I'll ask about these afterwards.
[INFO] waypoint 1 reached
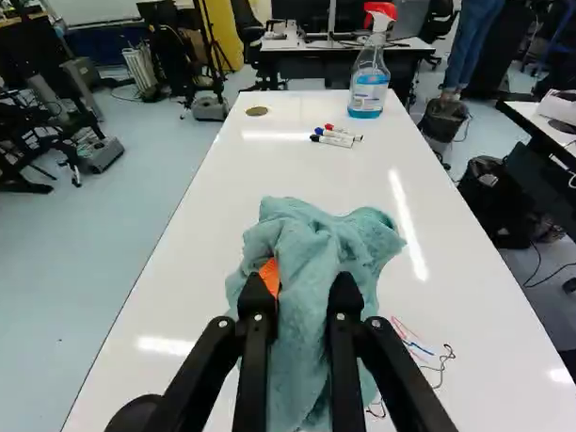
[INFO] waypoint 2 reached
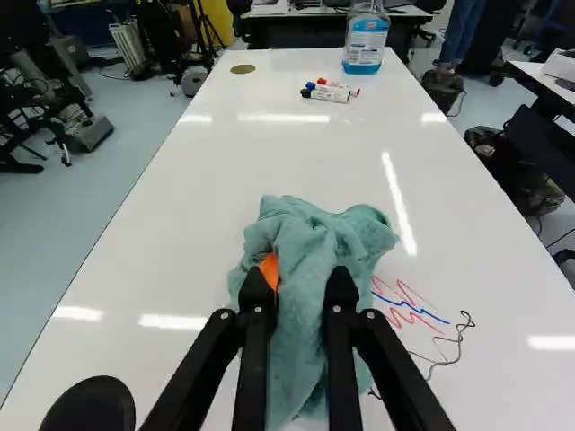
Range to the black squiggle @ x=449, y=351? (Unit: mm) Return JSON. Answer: {"value_mm": 207}
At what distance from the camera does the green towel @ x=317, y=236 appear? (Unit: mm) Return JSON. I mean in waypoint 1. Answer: {"value_mm": 174}
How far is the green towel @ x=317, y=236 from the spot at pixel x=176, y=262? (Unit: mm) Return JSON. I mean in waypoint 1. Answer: {"value_mm": 302}
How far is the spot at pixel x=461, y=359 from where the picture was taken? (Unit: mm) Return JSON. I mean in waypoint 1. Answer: {"value_mm": 262}
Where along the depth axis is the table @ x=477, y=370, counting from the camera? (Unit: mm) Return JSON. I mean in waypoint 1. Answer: {"value_mm": 253}
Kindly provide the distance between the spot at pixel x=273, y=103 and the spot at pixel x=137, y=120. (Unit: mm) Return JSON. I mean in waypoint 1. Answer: {"value_mm": 2556}
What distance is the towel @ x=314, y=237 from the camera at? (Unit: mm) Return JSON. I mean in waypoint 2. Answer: {"value_mm": 175}
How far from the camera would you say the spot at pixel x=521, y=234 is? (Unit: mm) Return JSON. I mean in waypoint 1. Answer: {"value_mm": 1224}
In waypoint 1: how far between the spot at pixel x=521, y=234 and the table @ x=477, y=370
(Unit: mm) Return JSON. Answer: {"value_mm": 1485}
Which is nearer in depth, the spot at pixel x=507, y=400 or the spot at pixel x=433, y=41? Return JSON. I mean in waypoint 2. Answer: {"value": "spot at pixel x=507, y=400"}
